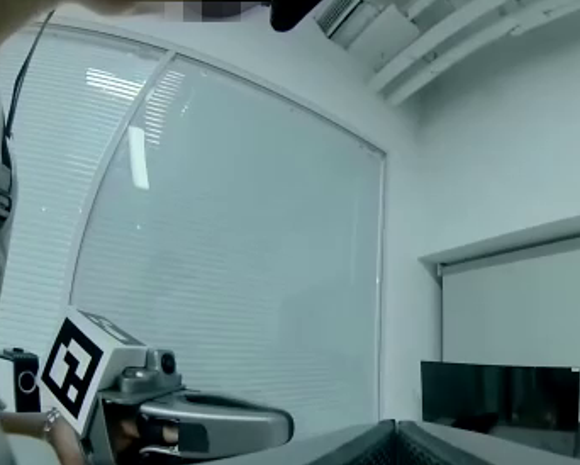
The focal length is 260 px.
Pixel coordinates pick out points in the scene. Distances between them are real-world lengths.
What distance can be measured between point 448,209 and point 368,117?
77.5cm

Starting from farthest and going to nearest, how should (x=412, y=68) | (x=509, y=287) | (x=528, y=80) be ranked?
(x=412, y=68), (x=528, y=80), (x=509, y=287)

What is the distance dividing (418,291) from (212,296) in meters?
1.060

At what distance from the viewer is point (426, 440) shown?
2.54 inches

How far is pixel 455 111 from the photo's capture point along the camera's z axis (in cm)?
150.1

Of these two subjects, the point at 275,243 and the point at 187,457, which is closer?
the point at 187,457

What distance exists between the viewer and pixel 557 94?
2.727ft

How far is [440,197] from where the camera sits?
1.387 metres

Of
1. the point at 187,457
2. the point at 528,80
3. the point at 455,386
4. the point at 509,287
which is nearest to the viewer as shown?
the point at 187,457

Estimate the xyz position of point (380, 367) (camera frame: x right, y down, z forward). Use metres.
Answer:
(0.413, 0.662, 1.098)

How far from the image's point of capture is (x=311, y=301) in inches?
43.97

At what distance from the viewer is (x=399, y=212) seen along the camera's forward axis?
144.1 centimetres

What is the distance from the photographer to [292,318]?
3.494ft

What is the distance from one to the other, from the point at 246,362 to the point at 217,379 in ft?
0.408

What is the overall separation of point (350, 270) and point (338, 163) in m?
0.580

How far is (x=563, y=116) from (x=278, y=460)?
1.600m

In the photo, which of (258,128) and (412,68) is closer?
(258,128)

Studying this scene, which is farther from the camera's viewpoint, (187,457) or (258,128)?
(258,128)

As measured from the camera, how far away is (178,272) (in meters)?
0.987

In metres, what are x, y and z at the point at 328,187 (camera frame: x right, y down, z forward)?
(0.183, -0.229, 1.331)

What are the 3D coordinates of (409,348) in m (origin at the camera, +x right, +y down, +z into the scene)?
(0.609, 0.615, 1.171)

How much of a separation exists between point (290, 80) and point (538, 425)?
1.950 metres

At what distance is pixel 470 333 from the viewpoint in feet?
3.461
